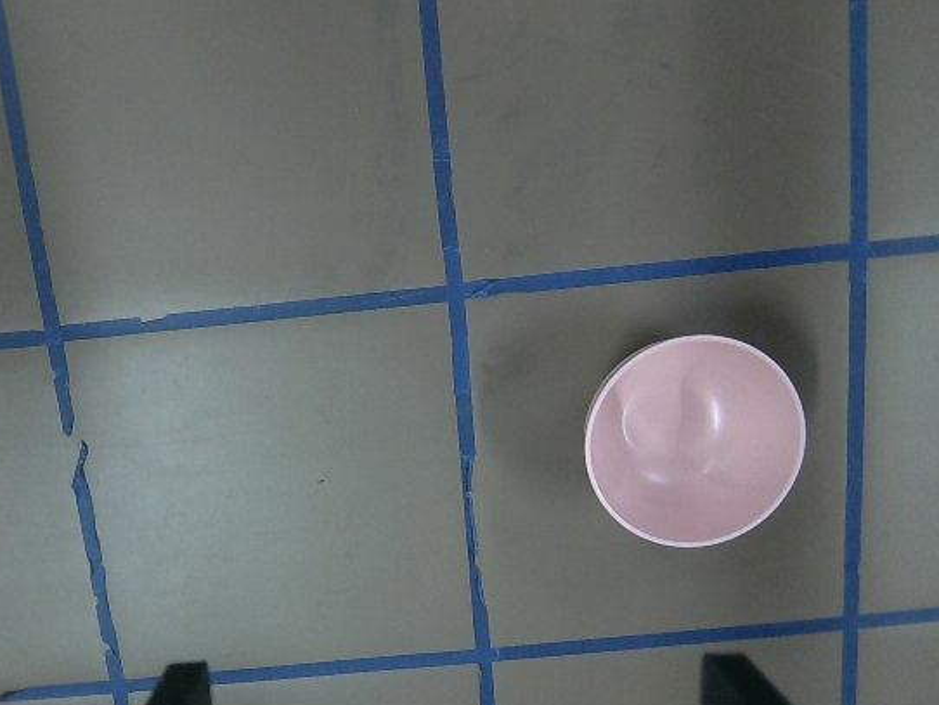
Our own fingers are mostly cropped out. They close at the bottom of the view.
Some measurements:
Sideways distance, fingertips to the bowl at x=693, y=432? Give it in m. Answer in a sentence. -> The off-center distance of the bowl at x=693, y=432 from the gripper centerline is 0.170 metres right.
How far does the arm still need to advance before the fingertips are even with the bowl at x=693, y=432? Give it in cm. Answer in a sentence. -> Along where the gripper points, the separation between its tips and the bowl at x=693, y=432 is 32.9 centimetres.
